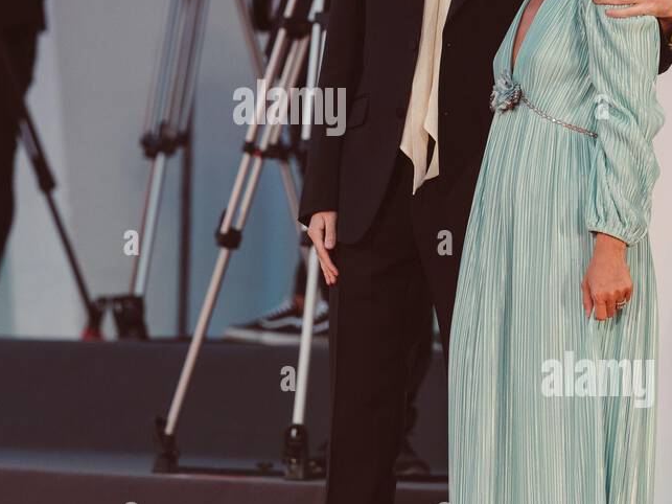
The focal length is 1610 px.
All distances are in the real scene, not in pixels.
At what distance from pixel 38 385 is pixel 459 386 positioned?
1885 mm

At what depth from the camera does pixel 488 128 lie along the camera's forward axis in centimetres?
244

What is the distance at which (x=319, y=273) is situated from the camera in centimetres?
360

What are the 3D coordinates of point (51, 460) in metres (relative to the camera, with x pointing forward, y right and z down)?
(3.47, -0.61, 0.45)

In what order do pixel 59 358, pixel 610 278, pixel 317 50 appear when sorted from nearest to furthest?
pixel 610 278, pixel 317 50, pixel 59 358

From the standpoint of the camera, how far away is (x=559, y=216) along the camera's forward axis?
7.05ft

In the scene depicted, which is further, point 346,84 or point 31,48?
point 31,48

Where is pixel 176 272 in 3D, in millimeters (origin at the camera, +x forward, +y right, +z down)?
(5879, -585, 75)

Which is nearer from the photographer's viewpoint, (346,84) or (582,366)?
(582,366)

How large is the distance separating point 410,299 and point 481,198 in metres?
0.34

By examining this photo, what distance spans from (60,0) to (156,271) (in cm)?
105

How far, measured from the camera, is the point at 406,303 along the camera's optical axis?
99.6 inches

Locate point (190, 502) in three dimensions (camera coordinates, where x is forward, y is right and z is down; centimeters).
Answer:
(316, -28, 49)

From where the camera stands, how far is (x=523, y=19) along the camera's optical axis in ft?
7.38

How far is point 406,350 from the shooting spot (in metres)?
2.54

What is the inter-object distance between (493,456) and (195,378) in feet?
5.74

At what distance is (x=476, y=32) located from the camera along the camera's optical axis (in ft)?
7.98

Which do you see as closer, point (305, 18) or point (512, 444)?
point (512, 444)

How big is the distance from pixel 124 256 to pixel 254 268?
0.47 meters

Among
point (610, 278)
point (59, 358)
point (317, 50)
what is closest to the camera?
point (610, 278)

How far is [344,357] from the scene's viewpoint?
8.25ft

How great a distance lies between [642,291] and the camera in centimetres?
216

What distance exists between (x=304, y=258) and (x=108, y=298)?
691 mm
